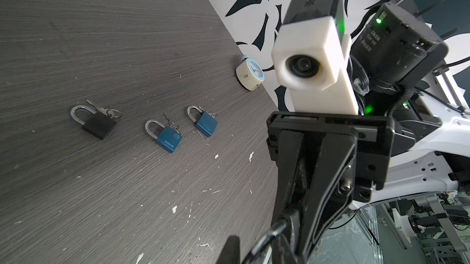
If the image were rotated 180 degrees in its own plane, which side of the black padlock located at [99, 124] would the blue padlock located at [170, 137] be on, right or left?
left
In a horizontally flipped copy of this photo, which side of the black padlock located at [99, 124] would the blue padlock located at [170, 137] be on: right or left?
left
